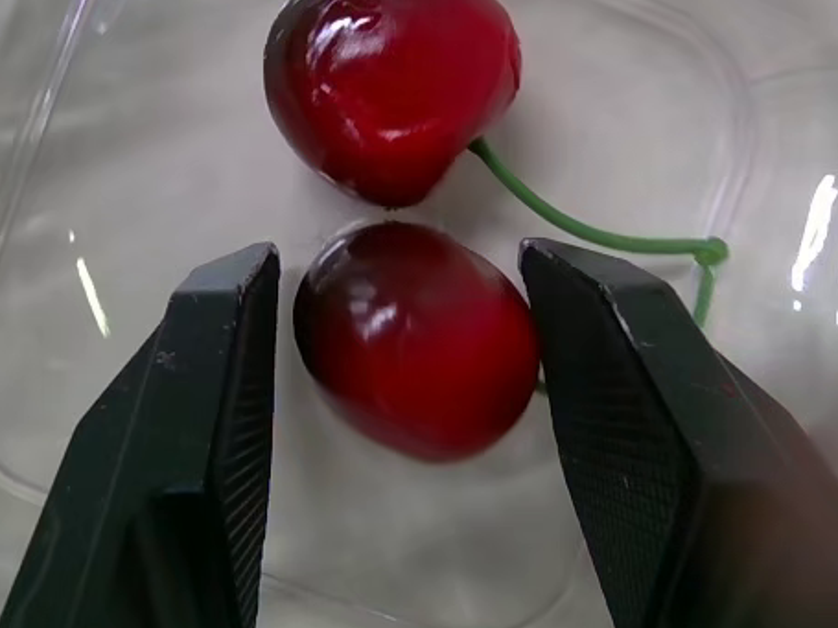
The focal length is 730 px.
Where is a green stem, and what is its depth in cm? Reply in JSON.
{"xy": [708, 251], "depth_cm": 10.6}
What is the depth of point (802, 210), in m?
0.103
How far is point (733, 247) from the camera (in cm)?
10.4
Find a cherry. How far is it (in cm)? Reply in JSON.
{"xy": [417, 336], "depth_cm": 8.2}
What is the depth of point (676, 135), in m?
0.105
